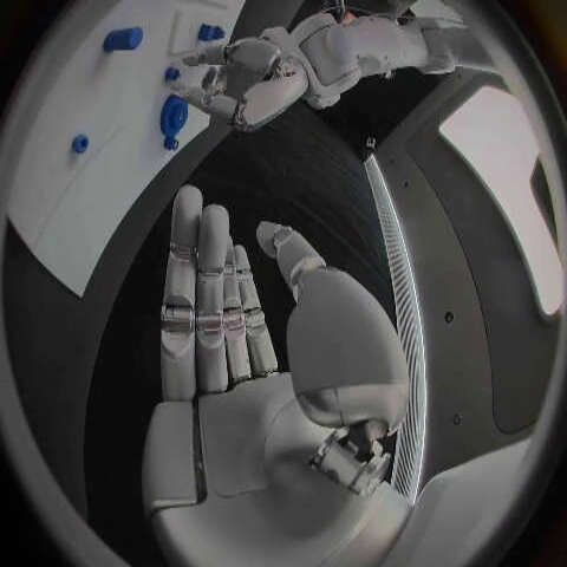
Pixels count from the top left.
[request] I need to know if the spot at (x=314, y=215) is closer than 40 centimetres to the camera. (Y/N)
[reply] N.
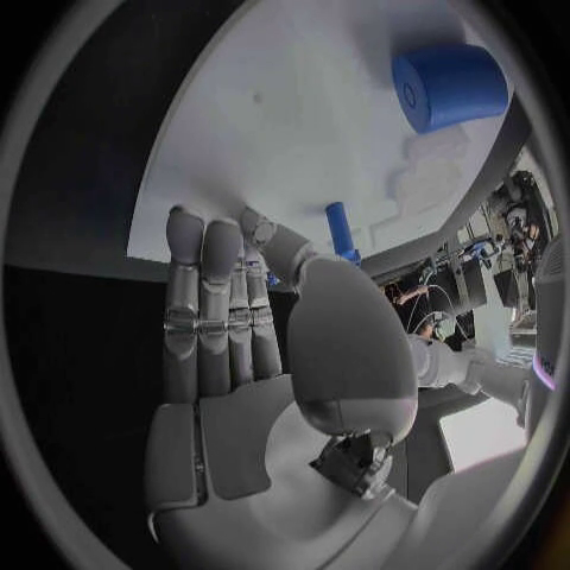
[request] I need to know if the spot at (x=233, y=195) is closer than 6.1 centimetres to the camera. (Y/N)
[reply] N.
